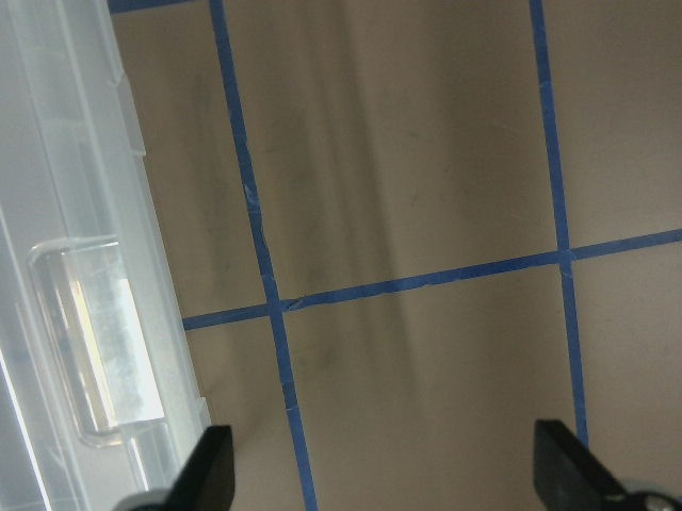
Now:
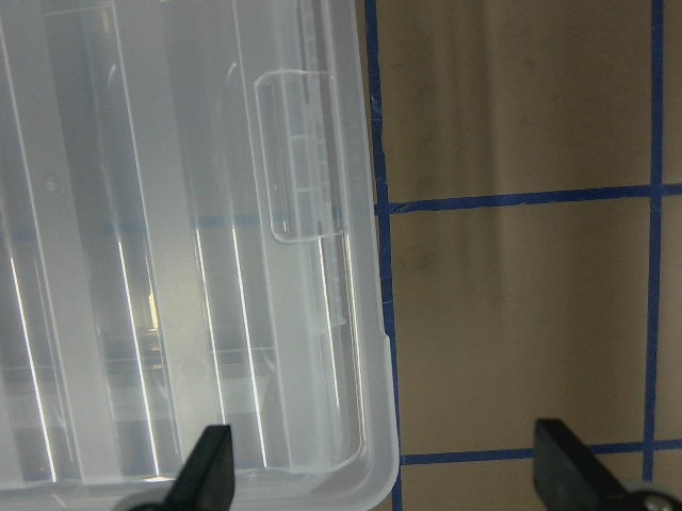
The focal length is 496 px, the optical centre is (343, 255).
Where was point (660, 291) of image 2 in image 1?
[581, 359]
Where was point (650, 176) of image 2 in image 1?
[556, 241]
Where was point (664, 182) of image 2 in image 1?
[572, 246]
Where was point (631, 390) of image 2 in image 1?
hidden
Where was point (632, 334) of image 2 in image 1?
[558, 408]
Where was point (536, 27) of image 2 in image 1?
[416, 95]
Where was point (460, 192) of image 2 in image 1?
[357, 280]
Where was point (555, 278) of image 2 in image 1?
[470, 359]
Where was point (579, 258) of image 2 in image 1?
[492, 335]
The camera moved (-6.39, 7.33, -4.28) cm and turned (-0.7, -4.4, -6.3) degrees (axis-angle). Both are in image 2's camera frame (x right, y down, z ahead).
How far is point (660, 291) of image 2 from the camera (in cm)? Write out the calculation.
Same point in image 1: (581, 359)
Lens distortion: small
Without the rotation = (581, 359) rotated by (0.7, 4.4, 6.3) degrees = (616, 385)
Disparity in y = 385 - 291 = 94 px
Pixels from centre = 385 - 255 = 130 px
Depth = (focal length * move down - pixels from centre * move ahead) / disparity = (496 * 7.33 - 130 * (-4.28)) / 94 = (3635.68 - (-556.4)) / 94 = 4192.08 / 94 = 44.6 cm
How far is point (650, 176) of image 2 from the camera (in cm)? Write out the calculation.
Same point in image 1: (556, 241)
Lens distortion: small
Without the rotation = (556, 241) rotated by (0.7, 4.4, 6.3) degrees = (603, 261)
Disparity in y = 261 - 176 = 85 px
Pixels from centre = 261 - 255 = 6 px
Depth = (focal length * move down - pixels from centre * move ahead) / disparity = (496 * 7.33 - 6 * (-4.28)) / 85 = (3635.68 - (-25.68)) / 85 = 3661.36 / 85 = 43.1 cm
